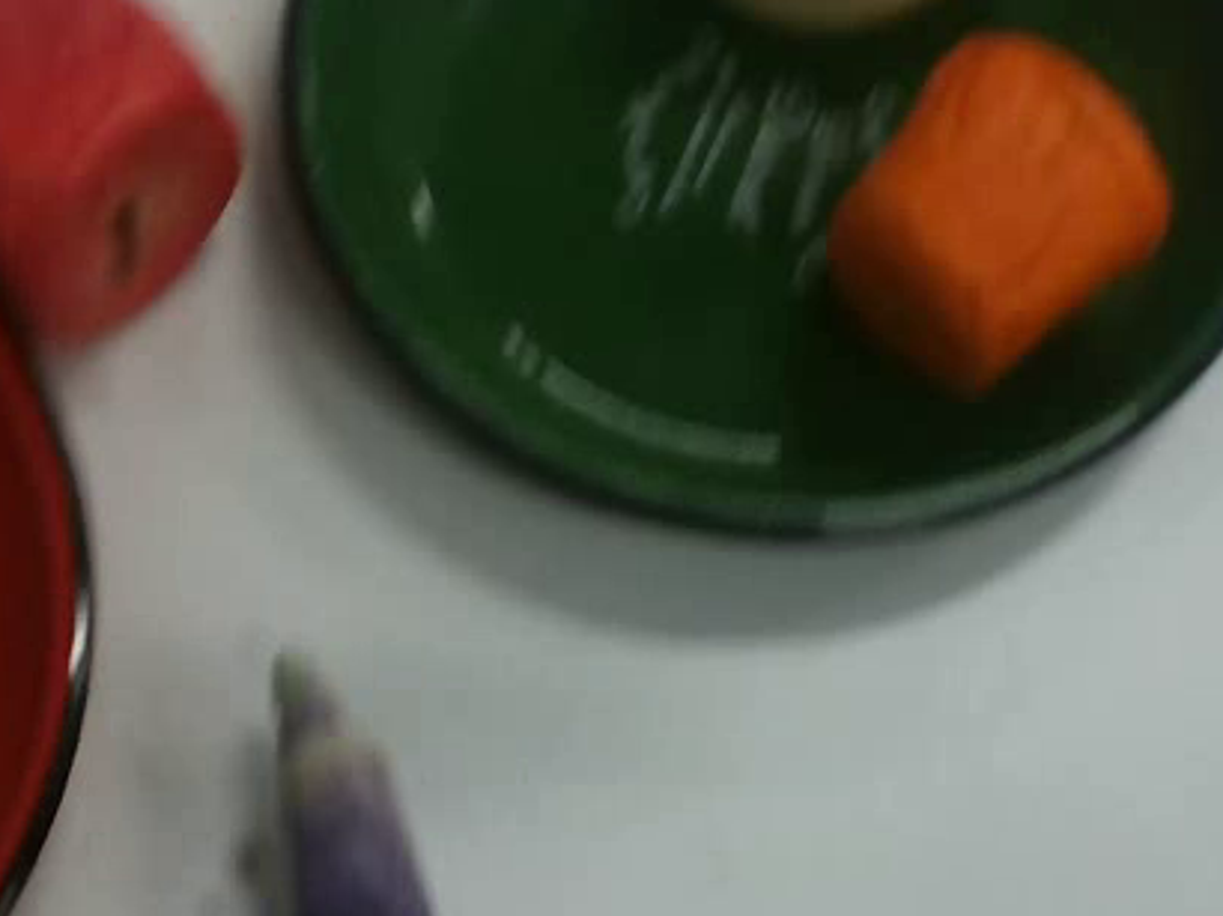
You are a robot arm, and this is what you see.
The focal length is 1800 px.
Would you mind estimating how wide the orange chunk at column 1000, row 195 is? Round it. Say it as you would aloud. five centimetres
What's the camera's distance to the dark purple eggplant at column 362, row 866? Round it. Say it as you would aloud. thirty-five centimetres
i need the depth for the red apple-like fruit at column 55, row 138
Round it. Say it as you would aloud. thirty-seven centimetres
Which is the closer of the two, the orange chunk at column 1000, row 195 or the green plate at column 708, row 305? the orange chunk
